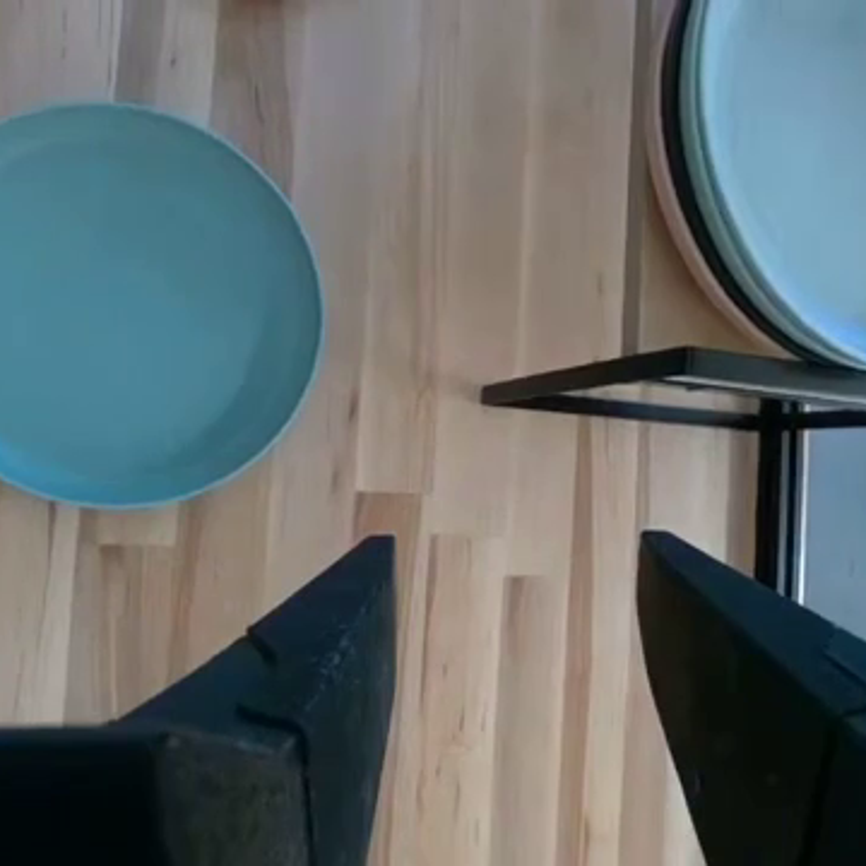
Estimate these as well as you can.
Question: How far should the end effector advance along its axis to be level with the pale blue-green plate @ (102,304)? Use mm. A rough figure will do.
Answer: 270

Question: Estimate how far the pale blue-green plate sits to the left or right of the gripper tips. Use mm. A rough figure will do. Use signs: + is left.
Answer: +175

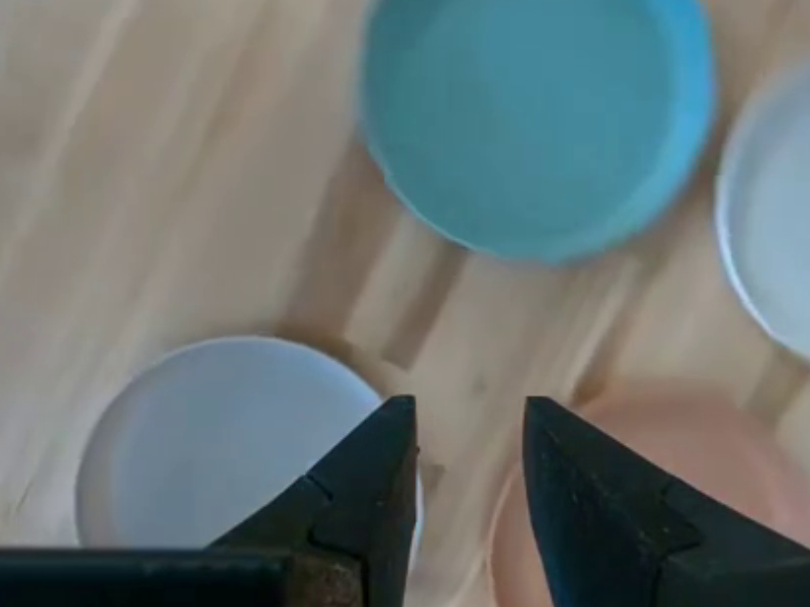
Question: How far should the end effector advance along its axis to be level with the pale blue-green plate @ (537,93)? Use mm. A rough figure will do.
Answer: 273

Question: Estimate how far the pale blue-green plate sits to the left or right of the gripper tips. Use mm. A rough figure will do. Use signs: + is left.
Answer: -53

